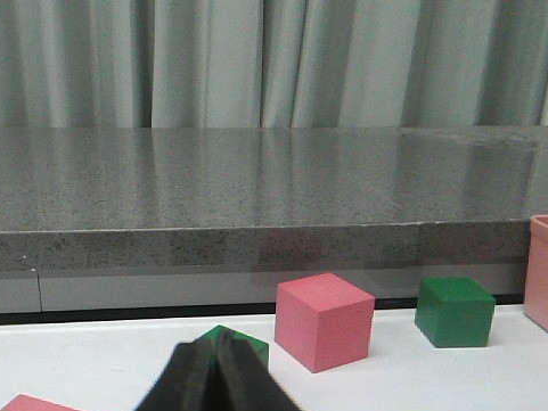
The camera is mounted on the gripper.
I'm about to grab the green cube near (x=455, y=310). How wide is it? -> 6.8 centimetres
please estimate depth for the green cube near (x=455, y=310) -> 49.0 centimetres
